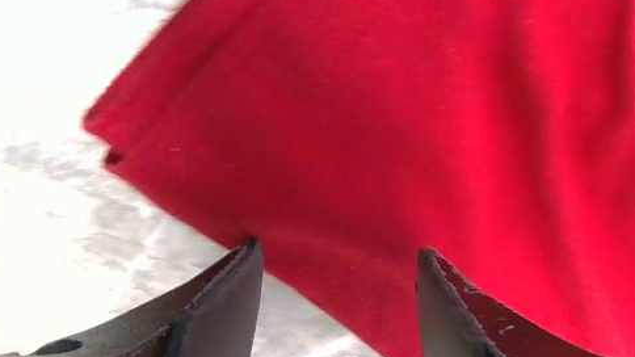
Operator: From the fingertips, how far forward (along the gripper axis) is the red cloth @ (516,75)?
Robot: Approx. 47 millimetres
Operator: How far do I shift left or right to line up with the red cloth?
Robot: 53 millimetres to the right
